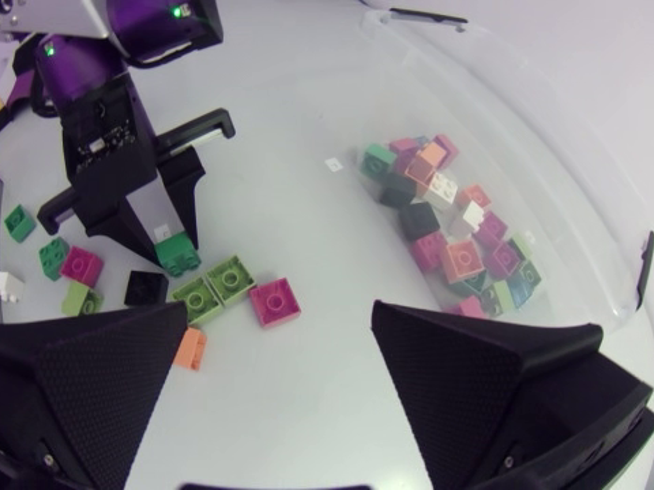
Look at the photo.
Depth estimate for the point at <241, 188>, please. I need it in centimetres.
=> 30.7 cm
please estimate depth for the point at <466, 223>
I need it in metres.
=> 0.210 m
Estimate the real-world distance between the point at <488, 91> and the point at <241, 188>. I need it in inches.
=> 11.7 in
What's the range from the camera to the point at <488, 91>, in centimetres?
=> 28.6 cm
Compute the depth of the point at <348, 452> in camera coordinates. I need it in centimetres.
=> 21.2 cm
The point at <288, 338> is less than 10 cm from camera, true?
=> No
